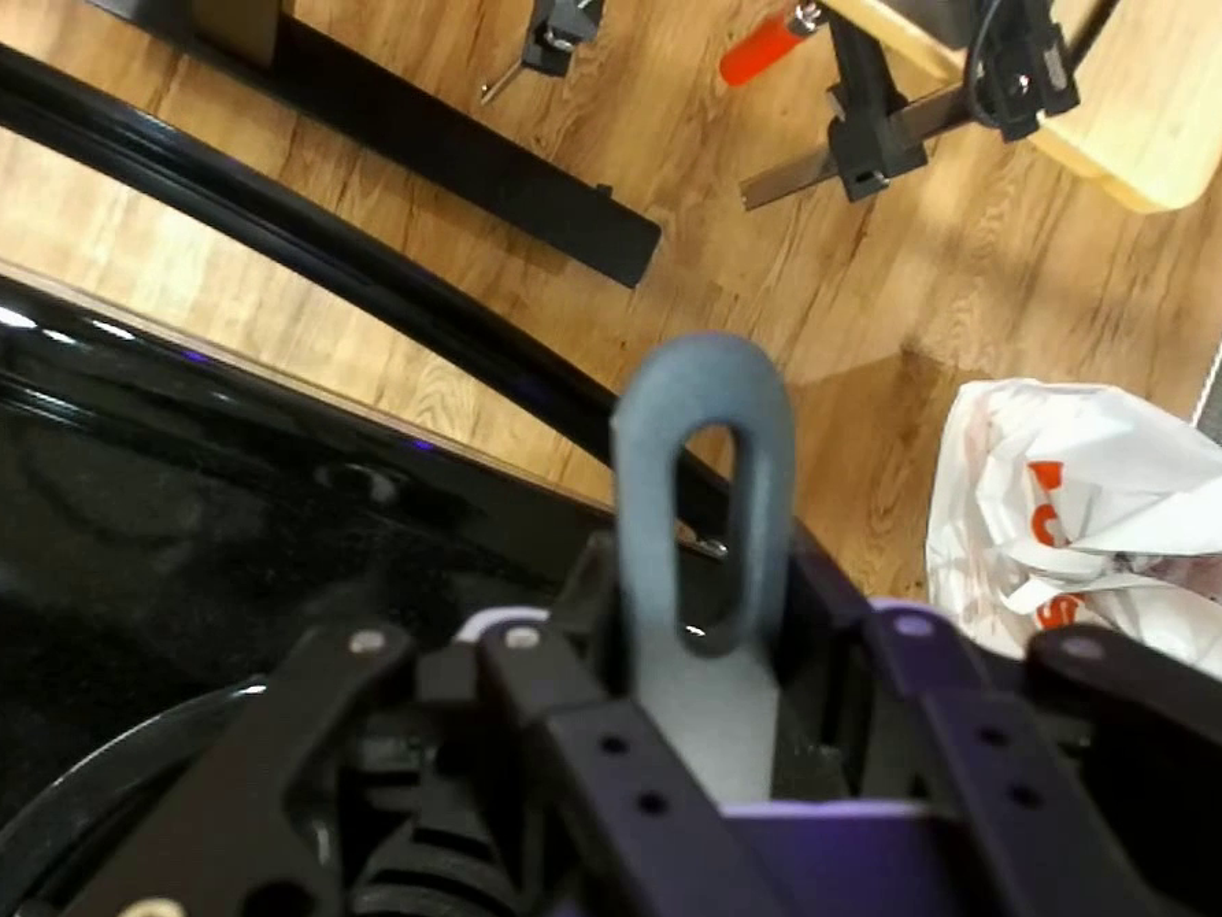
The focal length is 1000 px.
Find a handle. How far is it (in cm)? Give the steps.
Pixel: (708, 728)
Endpoints: (618, 572), (788, 567)
Size in pixels = √((788 - 618)² + (572 - 567)²) = 170 px
Real size ≈ 2.7 cm
Depth = focal length · real size / size in pixels = 1000 · 2.7 / 170 = 15.9 cm
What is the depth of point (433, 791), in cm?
11.9
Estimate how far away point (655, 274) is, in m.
1.260
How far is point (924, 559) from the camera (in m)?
1.413
